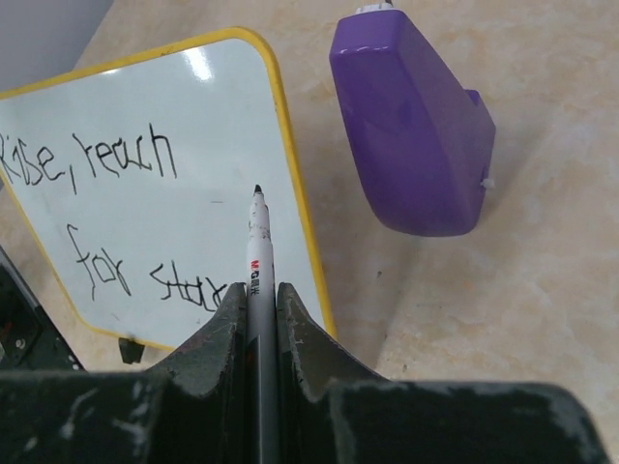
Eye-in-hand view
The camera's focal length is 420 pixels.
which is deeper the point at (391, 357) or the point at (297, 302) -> The point at (391, 357).
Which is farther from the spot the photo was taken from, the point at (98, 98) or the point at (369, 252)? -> It's the point at (369, 252).
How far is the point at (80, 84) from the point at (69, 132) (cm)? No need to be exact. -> I get 5 centimetres.
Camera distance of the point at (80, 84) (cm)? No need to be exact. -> Looks like 30 centimetres.
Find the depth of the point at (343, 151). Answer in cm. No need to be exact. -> I'd say 45 centimetres.
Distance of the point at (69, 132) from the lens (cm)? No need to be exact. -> I'd say 33 centimetres.
